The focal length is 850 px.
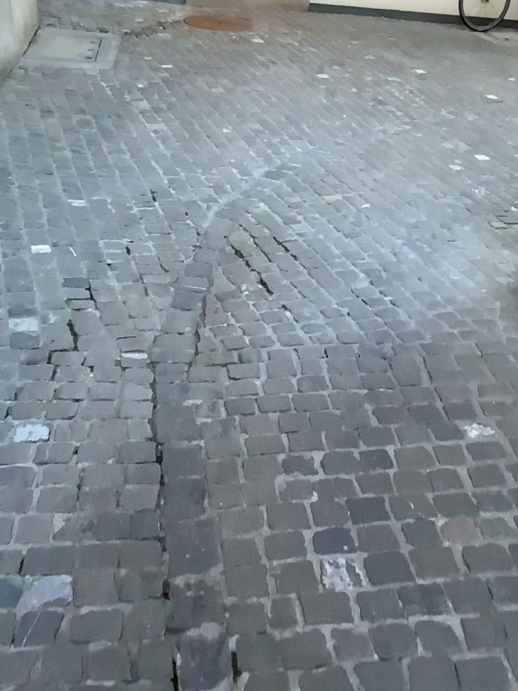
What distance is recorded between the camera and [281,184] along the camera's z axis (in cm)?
453

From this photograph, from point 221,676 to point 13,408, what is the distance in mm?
1152

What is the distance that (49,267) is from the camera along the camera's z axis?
11.2ft

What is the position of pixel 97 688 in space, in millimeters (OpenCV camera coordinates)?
(-309, 654, 1630)

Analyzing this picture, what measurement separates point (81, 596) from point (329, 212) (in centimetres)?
271

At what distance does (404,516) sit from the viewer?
82.7 inches

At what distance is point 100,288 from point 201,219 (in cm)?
87

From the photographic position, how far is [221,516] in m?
2.11

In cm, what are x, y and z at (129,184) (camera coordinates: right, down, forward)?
(-66, -82, 437)

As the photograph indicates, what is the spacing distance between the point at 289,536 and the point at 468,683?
1.84ft

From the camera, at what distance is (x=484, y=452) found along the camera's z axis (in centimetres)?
234

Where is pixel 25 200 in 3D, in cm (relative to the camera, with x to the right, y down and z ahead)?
(-109, -68, 403)

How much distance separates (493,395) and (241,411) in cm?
78

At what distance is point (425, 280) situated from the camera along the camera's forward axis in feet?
11.3

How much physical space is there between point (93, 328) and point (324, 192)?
188 centimetres

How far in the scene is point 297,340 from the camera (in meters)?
2.96

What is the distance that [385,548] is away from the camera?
1995mm

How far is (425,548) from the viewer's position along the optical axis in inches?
78.5
